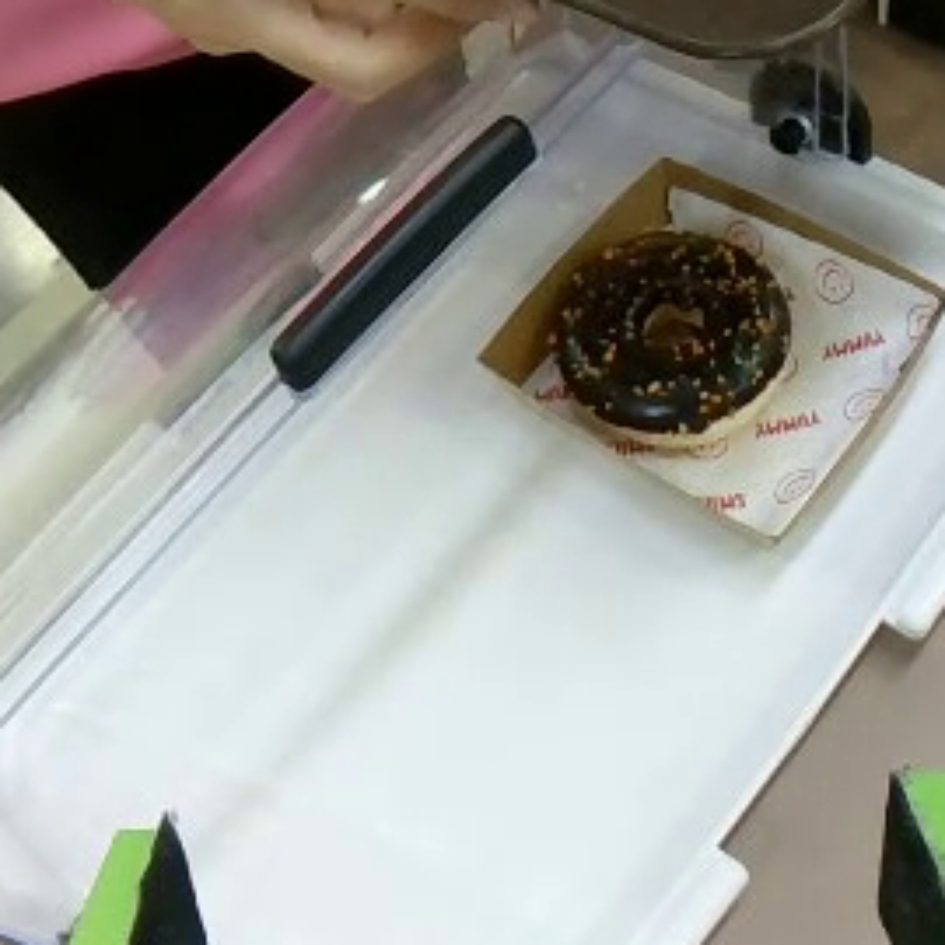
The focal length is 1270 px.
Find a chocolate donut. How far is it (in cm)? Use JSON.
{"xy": [670, 334], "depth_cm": 49.3}
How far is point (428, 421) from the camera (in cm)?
52.1
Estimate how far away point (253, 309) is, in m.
0.32
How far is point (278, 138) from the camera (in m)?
0.36
